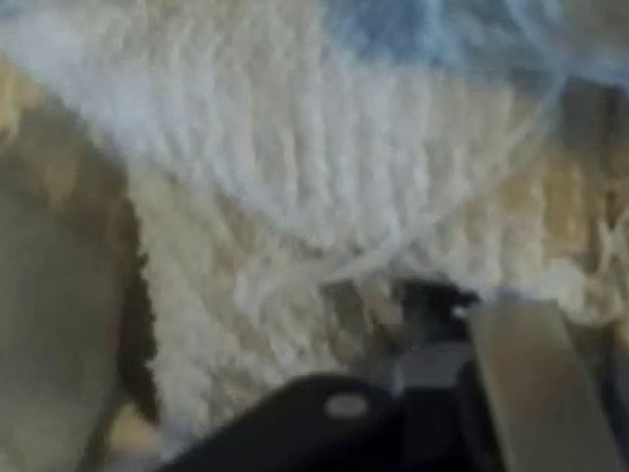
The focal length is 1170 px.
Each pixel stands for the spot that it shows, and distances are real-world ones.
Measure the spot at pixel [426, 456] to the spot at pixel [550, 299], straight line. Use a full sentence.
The spot at pixel [426, 456] and the spot at pixel [550, 299] are 2.2 centimeters apart.
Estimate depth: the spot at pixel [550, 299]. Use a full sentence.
From where the picture was taken, the spot at pixel [550, 299] is about 12.8 centimeters away.
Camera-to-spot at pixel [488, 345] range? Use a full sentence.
Along the camera's viewing axis, the spot at pixel [488, 345] is 12.3 centimeters out.
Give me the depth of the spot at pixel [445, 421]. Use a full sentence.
The distance between the lens and the spot at pixel [445, 421] is 12.2 centimeters.
